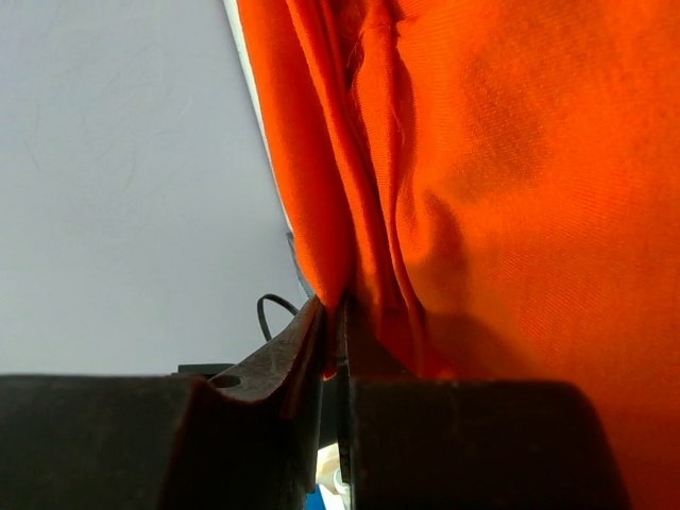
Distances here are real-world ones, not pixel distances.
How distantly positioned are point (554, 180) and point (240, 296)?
0.584 m

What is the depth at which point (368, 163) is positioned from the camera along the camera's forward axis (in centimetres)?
11.8

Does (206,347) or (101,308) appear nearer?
(101,308)

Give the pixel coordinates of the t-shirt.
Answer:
(510, 170)

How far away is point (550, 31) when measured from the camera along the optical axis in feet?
0.217

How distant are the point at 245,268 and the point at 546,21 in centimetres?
57.5

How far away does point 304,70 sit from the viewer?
4.59 inches

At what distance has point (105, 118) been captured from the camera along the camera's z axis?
0.495 meters

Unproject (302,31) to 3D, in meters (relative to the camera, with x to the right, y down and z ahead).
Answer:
(-0.012, -0.058, 0.109)

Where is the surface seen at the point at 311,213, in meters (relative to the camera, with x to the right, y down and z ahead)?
(-0.011, -0.012, 0.122)

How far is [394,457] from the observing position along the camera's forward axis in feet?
0.099

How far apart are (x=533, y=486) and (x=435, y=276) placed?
8.1 cm

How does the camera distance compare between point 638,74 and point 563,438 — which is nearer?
point 563,438

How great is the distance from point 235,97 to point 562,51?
52.6 cm

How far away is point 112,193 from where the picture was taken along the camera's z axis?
0.520m

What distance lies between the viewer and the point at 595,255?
0.241ft

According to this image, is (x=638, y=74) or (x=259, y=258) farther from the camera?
(x=259, y=258)

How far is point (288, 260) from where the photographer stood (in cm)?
62.6
